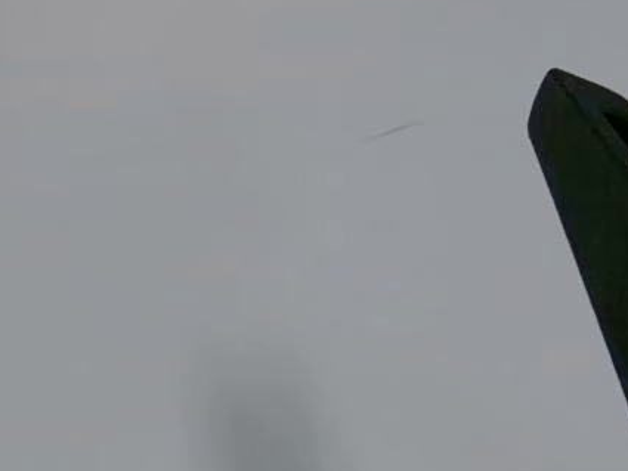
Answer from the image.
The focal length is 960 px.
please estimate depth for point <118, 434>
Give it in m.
Close to 0.201 meters.
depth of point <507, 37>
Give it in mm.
Around 320 millimeters.
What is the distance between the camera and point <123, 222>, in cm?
Close to 24.0 centimeters.
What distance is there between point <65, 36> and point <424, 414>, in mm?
155 millimeters or so.
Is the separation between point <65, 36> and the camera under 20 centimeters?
nope
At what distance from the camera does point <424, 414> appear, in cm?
It's about 21.9 centimeters away.
